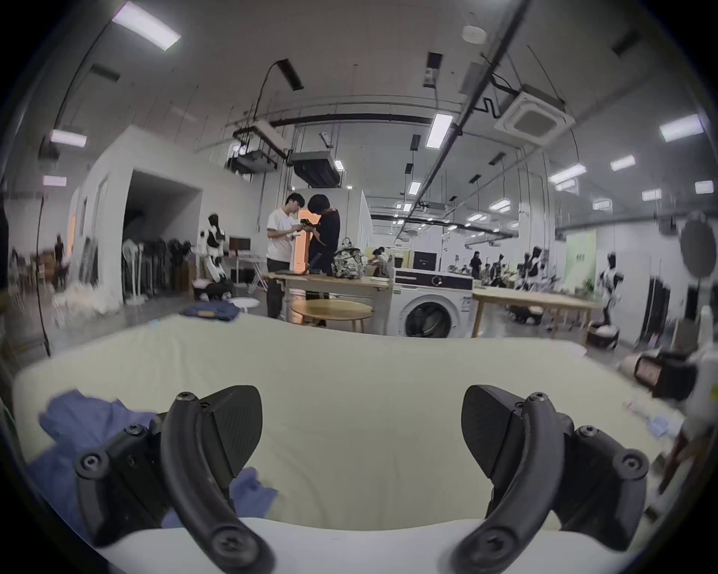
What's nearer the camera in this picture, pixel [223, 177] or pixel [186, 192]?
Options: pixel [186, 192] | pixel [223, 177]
pixel [186, 192]
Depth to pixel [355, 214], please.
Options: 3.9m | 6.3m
6.3m
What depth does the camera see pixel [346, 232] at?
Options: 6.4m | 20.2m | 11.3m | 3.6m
6.4m
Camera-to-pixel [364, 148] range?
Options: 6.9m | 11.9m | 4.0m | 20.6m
6.9m
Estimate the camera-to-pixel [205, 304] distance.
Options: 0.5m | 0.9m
0.9m
